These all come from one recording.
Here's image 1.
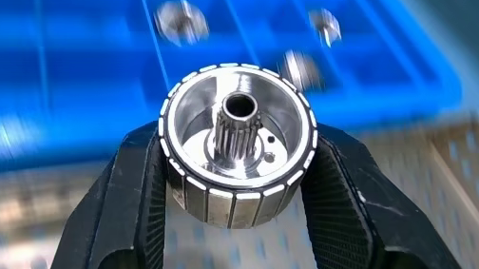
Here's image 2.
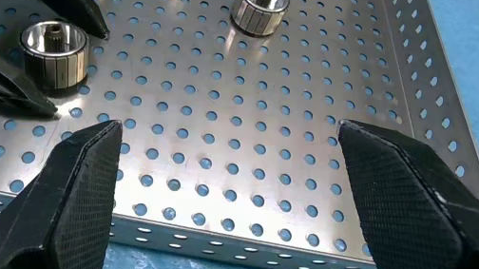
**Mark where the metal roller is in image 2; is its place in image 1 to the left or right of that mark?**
right

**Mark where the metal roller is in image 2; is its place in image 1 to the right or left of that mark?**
right

